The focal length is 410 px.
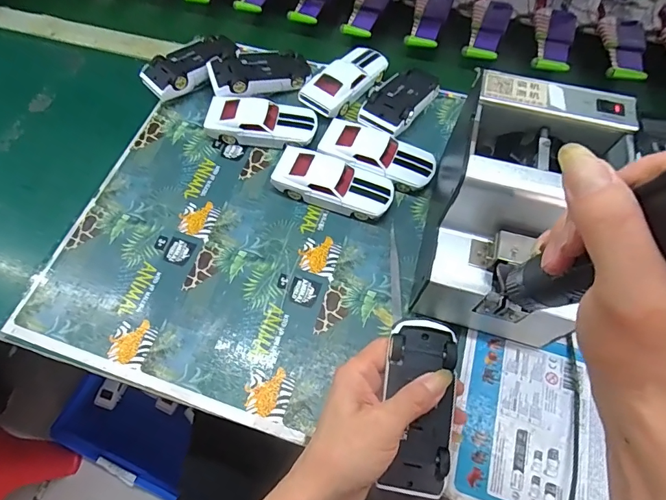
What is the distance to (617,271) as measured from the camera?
6.20 inches

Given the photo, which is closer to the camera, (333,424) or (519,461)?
(333,424)

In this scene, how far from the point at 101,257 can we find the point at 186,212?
0.327ft

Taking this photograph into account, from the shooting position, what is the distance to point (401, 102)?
478 millimetres

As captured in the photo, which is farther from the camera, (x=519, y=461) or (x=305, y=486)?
(x=519, y=461)

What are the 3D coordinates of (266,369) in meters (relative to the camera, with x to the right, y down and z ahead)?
(-0.062, 0.110, 0.377)

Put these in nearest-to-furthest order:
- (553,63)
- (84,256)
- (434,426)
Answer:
(434,426) → (84,256) → (553,63)

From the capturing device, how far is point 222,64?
0.49m

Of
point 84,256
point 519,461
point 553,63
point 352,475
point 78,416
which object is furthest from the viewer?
point 78,416

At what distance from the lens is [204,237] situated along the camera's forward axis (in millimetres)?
434

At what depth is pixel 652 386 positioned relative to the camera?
0.18 metres

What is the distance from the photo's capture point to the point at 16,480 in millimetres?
815

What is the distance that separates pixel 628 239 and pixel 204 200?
1.306 ft

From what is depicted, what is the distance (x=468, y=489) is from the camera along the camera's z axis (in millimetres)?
341

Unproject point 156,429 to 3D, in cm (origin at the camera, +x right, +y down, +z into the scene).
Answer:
(-44.5, 44.9, 100.3)

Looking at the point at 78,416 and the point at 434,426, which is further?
the point at 78,416

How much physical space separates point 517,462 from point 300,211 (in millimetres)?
307

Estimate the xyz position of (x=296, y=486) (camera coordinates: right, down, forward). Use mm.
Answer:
(-26, 161, 280)

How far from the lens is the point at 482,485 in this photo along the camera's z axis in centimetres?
34.4

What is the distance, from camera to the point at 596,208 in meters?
0.16

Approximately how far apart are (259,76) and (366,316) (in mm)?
318

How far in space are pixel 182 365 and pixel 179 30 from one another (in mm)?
546

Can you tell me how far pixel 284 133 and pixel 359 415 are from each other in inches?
12.70
